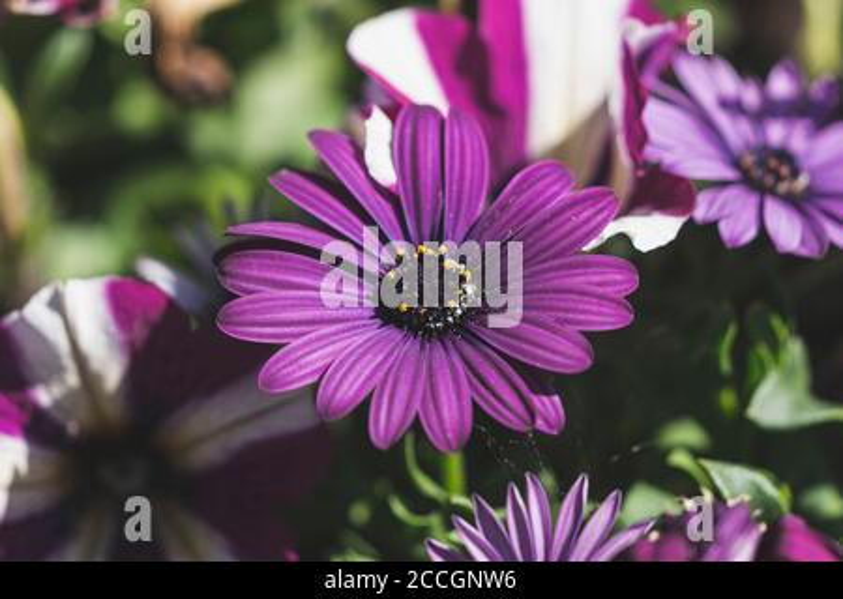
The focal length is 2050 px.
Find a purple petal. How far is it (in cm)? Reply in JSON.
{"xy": [285, 315], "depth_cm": 29.0}
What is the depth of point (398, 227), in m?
0.309
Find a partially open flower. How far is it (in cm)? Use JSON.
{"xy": [542, 528], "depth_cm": 30.0}
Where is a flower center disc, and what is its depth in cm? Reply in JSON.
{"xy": [429, 292], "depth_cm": 30.7}
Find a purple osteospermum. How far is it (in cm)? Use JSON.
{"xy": [456, 334], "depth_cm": 29.9}
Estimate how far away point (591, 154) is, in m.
0.349
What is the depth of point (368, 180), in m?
0.307
